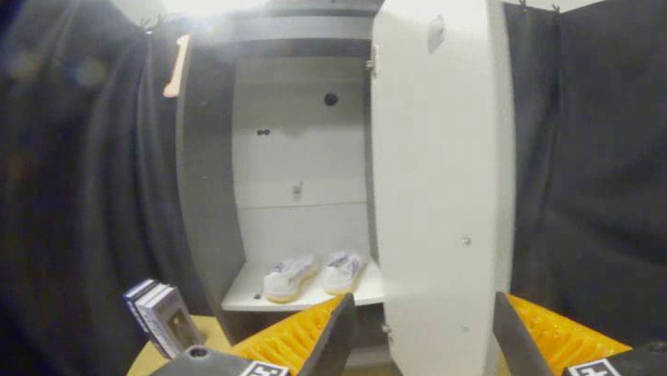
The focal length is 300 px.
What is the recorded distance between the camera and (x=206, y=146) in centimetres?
57.2

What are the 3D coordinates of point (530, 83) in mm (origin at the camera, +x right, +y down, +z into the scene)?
(672, -440, 854)

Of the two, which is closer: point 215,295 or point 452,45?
point 452,45

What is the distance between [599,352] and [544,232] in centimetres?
117.2

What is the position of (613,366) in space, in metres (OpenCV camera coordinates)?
(0.074, 0.065, 0.045)

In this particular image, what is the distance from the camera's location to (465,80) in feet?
0.605

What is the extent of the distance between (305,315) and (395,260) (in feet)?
1.009

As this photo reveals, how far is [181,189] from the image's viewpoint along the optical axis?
0.455 metres

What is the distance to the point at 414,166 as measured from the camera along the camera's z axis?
0.303 meters

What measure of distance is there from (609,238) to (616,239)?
0.028m

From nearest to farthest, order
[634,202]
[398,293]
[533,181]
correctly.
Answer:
[398,293] < [634,202] < [533,181]

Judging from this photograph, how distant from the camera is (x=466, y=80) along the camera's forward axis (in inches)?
7.19

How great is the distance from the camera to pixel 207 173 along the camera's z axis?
0.580 m

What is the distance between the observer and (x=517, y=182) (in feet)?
3.073

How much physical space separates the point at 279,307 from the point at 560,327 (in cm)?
52.5

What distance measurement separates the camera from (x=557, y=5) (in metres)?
0.769

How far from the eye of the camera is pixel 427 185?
271 millimetres

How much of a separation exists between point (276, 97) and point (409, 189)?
22.05 inches

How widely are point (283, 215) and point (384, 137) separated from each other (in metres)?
0.462

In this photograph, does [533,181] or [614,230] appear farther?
[533,181]

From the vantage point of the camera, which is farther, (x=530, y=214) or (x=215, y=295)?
(x=530, y=214)

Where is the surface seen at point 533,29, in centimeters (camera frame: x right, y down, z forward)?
(69.5, -70.6, 81.1)

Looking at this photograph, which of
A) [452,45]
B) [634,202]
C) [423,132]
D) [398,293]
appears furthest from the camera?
[634,202]
